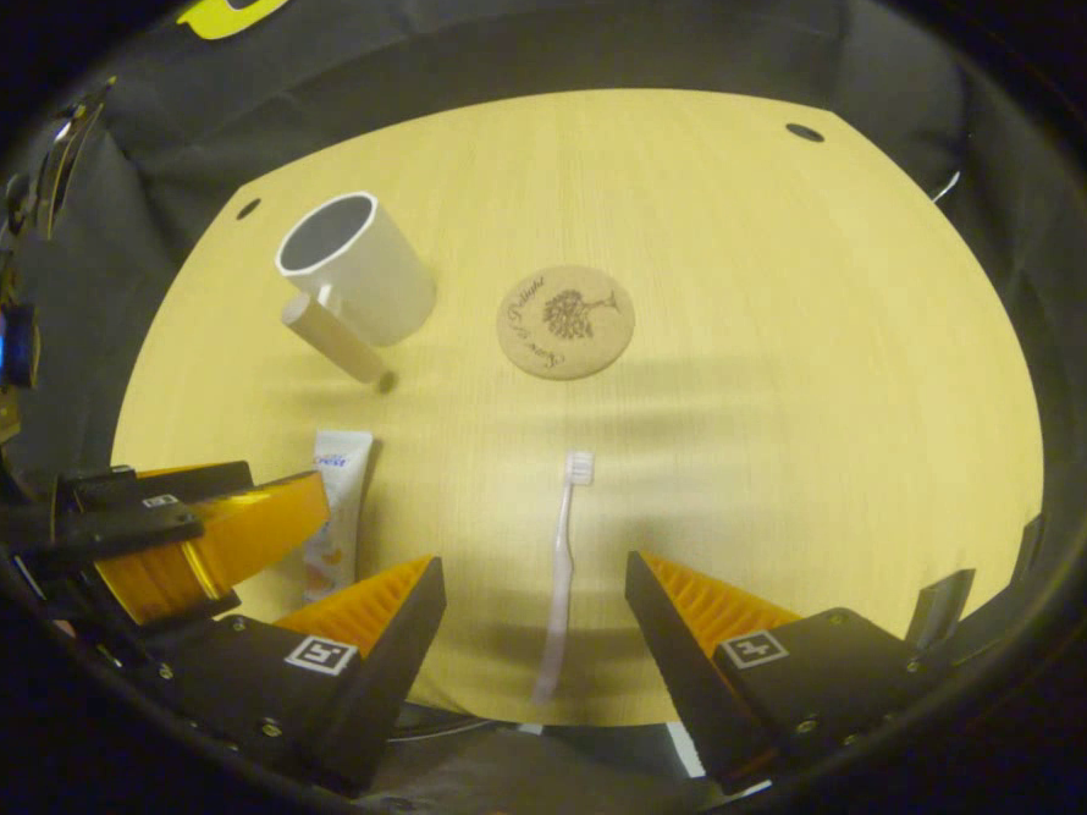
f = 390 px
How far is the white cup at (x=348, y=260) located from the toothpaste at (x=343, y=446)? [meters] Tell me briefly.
As the crow flies, the white cup at (x=348, y=260) to the toothpaste at (x=343, y=446) is 0.116 m.
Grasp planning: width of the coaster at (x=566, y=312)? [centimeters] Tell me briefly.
The estimated width of the coaster at (x=566, y=312) is 8.3 cm.
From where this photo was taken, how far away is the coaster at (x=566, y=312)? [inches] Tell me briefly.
Relative to the camera, the coaster at (x=566, y=312) sits at a depth of 9.2 in.
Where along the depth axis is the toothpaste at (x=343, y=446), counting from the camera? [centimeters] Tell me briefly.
Looking through the camera, the toothpaste at (x=343, y=446) is about 20.2 cm away.
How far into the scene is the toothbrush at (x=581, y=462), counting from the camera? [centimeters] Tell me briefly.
Looking through the camera, the toothbrush at (x=581, y=462) is about 19.8 cm away.
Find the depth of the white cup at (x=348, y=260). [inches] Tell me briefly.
From where the picture was taken, the white cup at (x=348, y=260) is about 6.8 in away.
